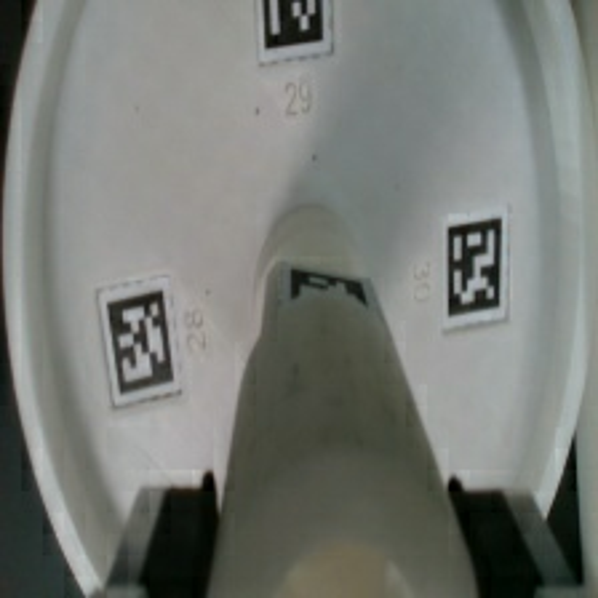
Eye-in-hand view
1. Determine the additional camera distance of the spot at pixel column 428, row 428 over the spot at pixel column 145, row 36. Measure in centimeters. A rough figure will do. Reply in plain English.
3 cm.
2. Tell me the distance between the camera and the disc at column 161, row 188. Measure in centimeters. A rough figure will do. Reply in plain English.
It's roughly 15 cm from the lens.
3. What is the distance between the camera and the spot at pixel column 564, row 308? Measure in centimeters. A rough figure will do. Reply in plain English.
Around 16 cm.
